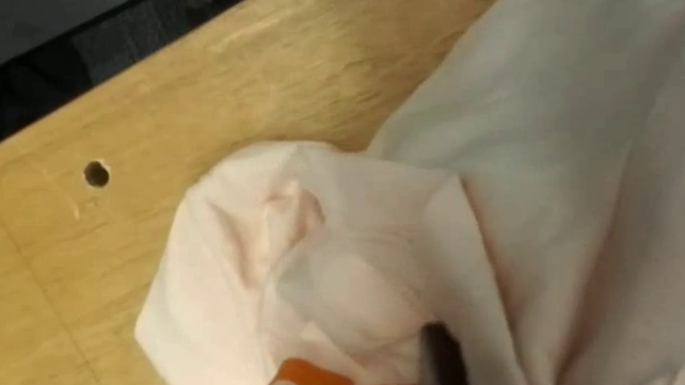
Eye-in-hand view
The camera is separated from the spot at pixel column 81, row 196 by 27.6 cm.
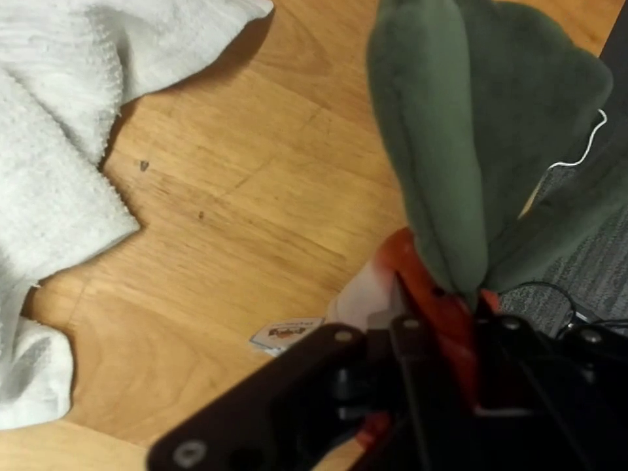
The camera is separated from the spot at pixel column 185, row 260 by 28.7 cm.
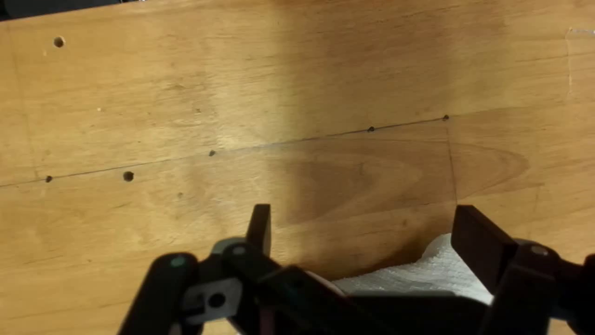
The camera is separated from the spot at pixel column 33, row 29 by 29.8 cm.
